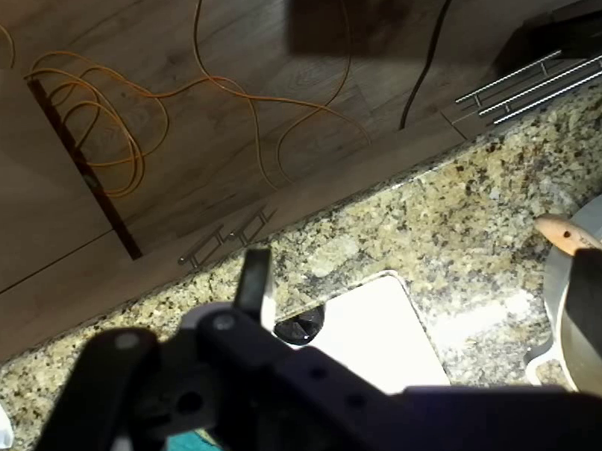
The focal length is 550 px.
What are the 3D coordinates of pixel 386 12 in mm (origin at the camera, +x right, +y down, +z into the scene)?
(210, -522, 1323)

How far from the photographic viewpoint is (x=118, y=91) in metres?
1.493

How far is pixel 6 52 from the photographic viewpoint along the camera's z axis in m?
1.519

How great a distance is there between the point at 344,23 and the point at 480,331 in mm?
976

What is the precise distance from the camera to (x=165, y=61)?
57.18 inches

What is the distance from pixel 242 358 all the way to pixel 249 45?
1394 millimetres

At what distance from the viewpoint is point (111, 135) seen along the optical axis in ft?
5.007

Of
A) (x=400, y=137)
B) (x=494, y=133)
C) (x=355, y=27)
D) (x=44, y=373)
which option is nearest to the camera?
(x=494, y=133)

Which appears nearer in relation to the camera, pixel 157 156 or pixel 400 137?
pixel 400 137

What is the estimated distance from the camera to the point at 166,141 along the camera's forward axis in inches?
59.23

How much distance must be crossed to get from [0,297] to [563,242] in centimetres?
101.8

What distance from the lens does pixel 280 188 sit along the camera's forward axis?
147.8cm

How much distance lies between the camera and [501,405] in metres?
0.092

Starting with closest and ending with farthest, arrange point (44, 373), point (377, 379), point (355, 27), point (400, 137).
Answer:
point (377, 379) < point (44, 373) < point (400, 137) < point (355, 27)

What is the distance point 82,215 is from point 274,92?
1.918 feet

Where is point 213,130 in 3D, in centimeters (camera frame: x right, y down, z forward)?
(-23.3, -25.7, 147.4)

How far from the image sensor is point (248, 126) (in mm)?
1456

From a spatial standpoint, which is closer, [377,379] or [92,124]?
[377,379]

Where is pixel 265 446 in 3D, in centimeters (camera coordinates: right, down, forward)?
(-0.6, 4.0, 9.9)

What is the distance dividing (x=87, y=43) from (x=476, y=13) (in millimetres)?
1004

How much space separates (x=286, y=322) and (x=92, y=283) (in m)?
0.800

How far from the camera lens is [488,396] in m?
0.094

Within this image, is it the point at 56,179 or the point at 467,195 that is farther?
the point at 56,179
